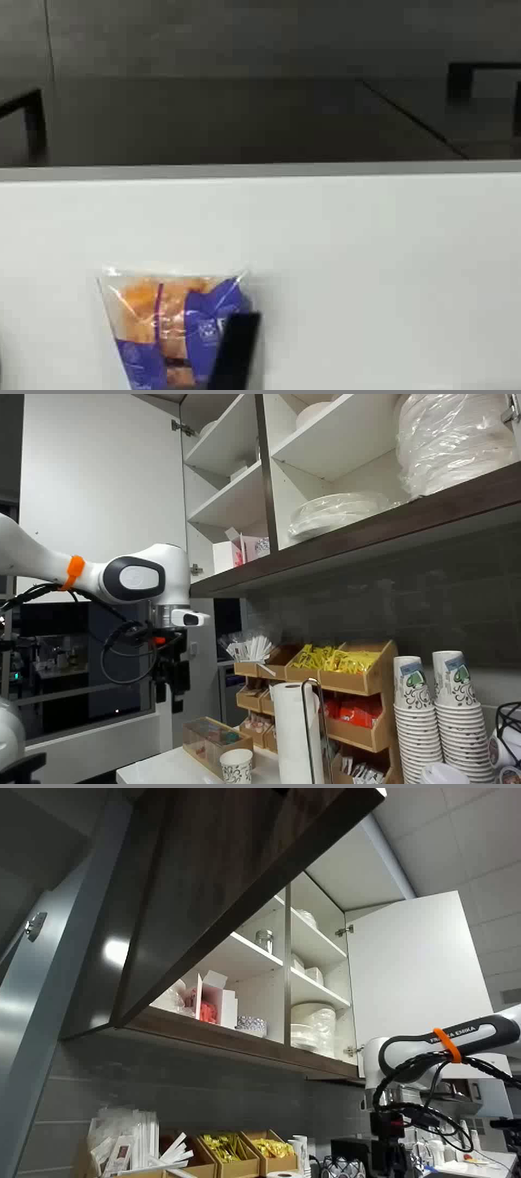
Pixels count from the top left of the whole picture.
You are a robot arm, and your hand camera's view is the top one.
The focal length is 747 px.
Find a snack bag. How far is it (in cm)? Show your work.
Pixel: (176, 325)
Endpoints: (112, 338), (253, 305)
Size in pixels = √((253 - 112)² + (338 - 305)²) = 145 px
True size ≈ 8.7 cm
Depth = focal length × true size / size in pixels = 747 × 8.7 / 145 = 44.8 cm
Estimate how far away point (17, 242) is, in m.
0.445
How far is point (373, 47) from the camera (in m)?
1.264
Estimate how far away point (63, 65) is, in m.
1.234
